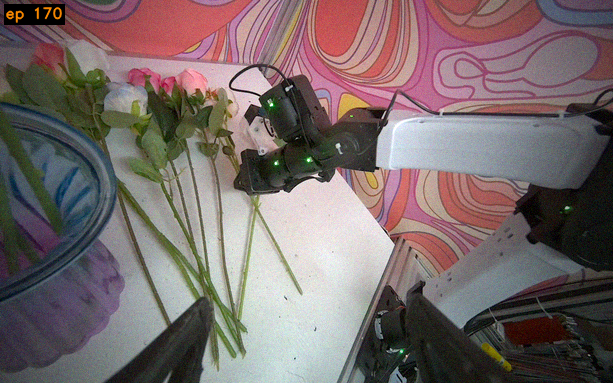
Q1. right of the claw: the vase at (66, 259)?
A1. No.

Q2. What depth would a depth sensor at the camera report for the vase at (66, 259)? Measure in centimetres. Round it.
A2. 10 cm.

